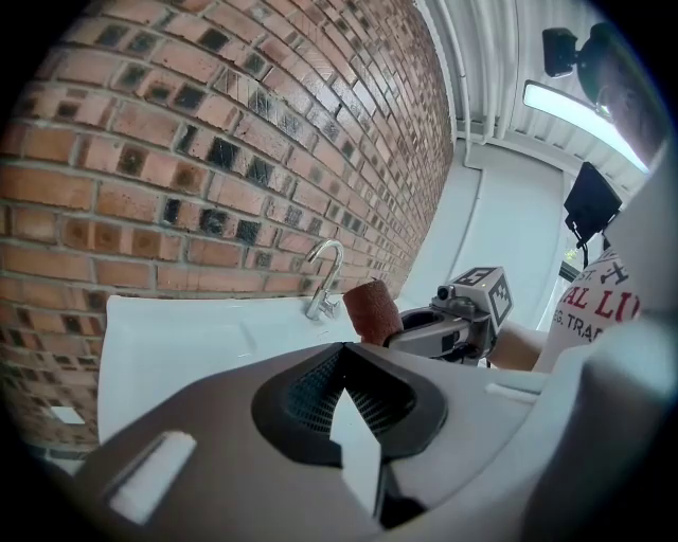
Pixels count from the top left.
farther item, pixel (308, 289) vs pixel (473, 286): pixel (308, 289)
depth to pixel (341, 335) (centimeters): 52.3
farther target (pixel (243, 325), pixel (469, 183)): pixel (469, 183)
pixel (268, 271) depth value (centimeters): 38.9
camera range to pixel (308, 137) (centimeters): 30.1
pixel (308, 289)–pixel (308, 137) distance (centimeters): 44.4
